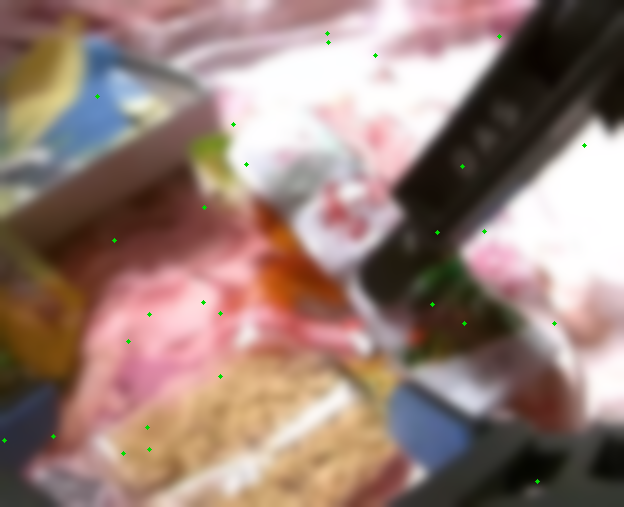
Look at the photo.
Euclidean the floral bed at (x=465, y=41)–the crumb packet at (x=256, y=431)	43cm
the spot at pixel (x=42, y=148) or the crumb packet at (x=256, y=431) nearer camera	The crumb packet at (x=256, y=431)
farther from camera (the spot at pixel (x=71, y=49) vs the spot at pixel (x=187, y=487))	The spot at pixel (x=71, y=49)
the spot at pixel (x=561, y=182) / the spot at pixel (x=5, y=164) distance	40cm
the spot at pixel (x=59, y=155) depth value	34cm
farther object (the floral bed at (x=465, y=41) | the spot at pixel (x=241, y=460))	The floral bed at (x=465, y=41)
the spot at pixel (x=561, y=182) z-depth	30cm
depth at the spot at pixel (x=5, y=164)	35cm
